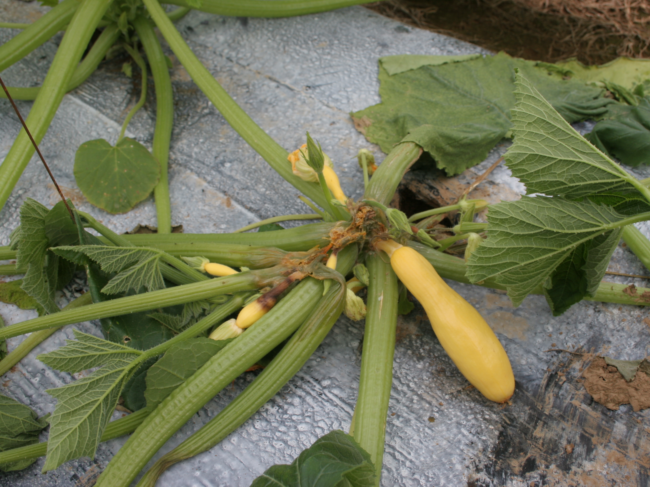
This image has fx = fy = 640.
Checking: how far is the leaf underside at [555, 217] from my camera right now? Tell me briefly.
It's 481 mm away.

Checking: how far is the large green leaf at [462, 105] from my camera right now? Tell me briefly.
It's 734 mm away.

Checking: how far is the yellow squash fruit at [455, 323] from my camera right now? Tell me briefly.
It's 527 mm away.

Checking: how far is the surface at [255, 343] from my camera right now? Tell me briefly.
It's 512 mm away.

